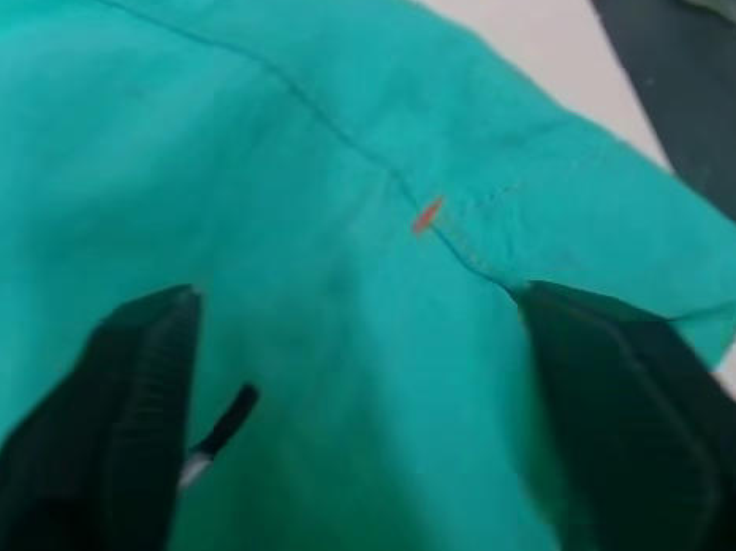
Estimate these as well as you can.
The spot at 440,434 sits 9.3 cm from the camera.
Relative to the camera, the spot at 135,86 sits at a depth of 11.1 cm.
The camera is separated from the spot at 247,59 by 11.3 cm.
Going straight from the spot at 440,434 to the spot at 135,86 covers 8.1 cm.
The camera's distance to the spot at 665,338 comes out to 7.9 cm.
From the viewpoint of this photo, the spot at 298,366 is 9.9 cm away.
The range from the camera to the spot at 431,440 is 9.2 cm.
